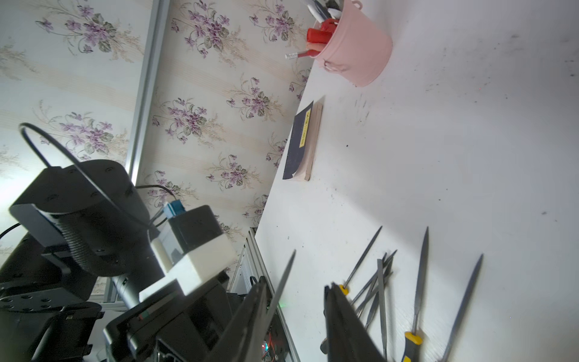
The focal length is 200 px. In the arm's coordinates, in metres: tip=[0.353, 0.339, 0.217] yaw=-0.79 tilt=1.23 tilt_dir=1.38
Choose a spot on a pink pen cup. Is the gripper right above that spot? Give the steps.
Pink pen cup: at (354, 55)
Spot straight below the gripper: (477, 289)
Gap right in the picture: about -0.045 m
Gap up in the picture: about 0.317 m
Picture right, in the arm's axes = (cos(yaw), sin(yaw)) = (cos(-0.79), sin(-0.79)) = (0.704, -0.710)
Picture up, in the arm's axes = (-sin(yaw), cos(yaw)) = (0.710, 0.704)
Move = gap right * picture right + gap up * picture up = -0.045 * (0.704, -0.710) + 0.317 * (0.710, 0.704) = (0.193, 0.255) m
New position = tip + move = (0.353, 0.339) + (0.193, 0.255) = (0.546, 0.594) m
Length of the move = sqrt(0.193^2 + 0.255^2) = 0.320 m
Lined up (within 0.02 m)? 0.320 >= 0.02, so no
